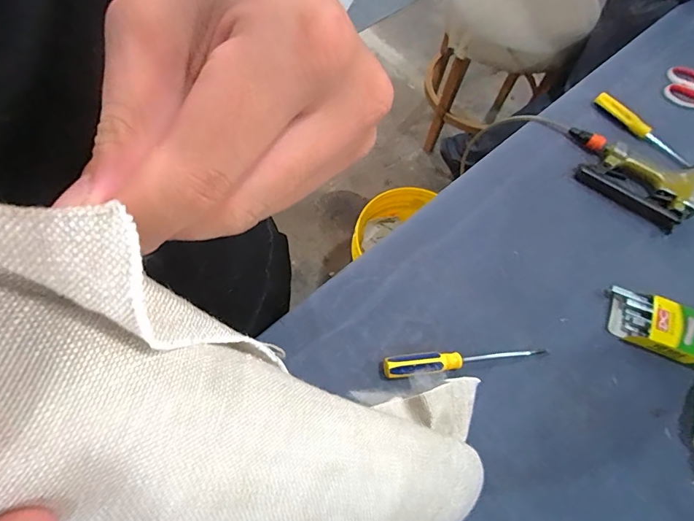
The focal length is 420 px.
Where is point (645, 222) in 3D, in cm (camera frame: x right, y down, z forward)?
(50.5, -6.4, 74.5)

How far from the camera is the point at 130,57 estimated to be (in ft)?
0.388

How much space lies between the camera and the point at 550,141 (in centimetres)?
81.3

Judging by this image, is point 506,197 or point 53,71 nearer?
point 53,71

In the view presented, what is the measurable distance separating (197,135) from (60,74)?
0.422ft

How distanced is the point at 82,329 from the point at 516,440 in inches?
24.28

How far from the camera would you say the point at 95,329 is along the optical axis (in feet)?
0.353

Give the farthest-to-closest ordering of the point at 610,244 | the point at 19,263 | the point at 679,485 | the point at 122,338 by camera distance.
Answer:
the point at 610,244 > the point at 679,485 > the point at 122,338 > the point at 19,263

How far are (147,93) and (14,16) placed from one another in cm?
9.3

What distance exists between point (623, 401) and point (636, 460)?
0.249 feet

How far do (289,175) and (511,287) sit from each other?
642 millimetres

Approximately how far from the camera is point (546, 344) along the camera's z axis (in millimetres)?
656

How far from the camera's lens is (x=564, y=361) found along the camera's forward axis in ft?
2.114

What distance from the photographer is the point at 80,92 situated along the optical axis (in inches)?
7.36

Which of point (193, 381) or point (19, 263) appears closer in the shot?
point (19, 263)

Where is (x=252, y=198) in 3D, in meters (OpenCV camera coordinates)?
(-0.028, -0.018, 0.123)

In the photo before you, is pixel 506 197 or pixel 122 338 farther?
pixel 506 197

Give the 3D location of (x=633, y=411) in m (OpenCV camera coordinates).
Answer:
(0.405, 0.214, 0.623)

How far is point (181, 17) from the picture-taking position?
12.0 cm

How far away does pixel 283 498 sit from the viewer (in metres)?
0.146

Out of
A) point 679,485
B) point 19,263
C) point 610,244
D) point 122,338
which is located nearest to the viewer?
point 19,263

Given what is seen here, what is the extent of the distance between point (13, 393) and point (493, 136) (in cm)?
152.9

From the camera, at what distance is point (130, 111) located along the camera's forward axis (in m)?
0.119
